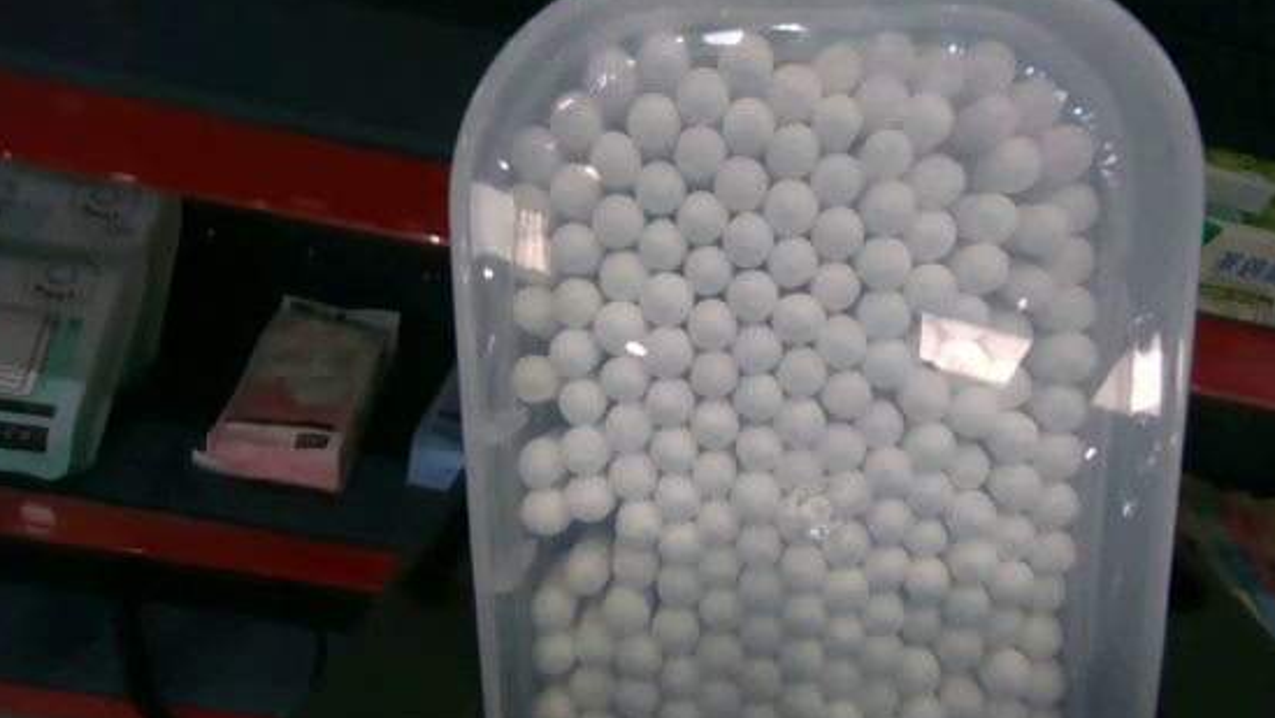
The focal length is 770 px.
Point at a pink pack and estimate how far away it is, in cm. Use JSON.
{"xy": [298, 393], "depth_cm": 70.6}
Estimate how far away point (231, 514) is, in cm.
65.0
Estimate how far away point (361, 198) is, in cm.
35.3
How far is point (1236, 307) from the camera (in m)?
0.391
